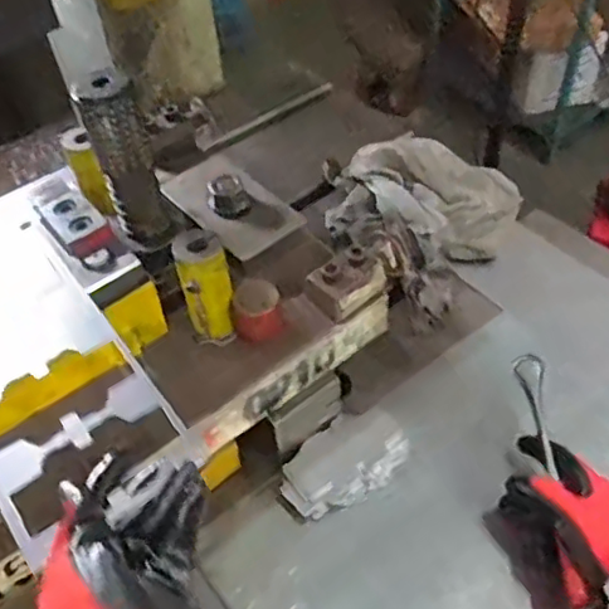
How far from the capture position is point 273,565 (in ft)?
2.056

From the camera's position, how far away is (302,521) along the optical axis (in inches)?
25.53

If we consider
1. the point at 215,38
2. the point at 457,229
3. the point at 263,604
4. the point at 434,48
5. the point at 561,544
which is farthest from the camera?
the point at 434,48

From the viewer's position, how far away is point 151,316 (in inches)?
24.21

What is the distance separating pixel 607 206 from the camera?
123.8 cm

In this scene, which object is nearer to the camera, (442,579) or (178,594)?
(178,594)

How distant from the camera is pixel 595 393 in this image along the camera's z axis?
2.378 ft

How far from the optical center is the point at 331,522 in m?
0.648

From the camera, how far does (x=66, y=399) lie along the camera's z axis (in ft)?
1.969

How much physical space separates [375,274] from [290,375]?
11.6 centimetres

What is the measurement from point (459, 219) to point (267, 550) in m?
0.456

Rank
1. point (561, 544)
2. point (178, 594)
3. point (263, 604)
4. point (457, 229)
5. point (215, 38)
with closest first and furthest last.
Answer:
point (178, 594) → point (561, 544) → point (263, 604) → point (457, 229) → point (215, 38)

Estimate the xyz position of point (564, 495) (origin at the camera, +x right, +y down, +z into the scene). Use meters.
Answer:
(0.202, 0.148, 0.558)

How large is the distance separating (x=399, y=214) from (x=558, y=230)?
212mm

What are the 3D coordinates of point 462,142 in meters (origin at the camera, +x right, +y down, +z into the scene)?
(0.544, -0.557, 2.448)

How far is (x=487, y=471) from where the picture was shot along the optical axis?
662 millimetres

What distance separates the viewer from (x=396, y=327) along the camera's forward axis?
0.790 metres

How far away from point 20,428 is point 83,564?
9.59 inches

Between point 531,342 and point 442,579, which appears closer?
point 442,579

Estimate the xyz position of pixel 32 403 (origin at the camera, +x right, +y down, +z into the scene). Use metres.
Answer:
(-0.224, 0.081, 0.590)

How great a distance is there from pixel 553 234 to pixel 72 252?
1.954 feet

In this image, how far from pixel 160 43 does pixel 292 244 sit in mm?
527

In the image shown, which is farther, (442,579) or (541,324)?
(541,324)
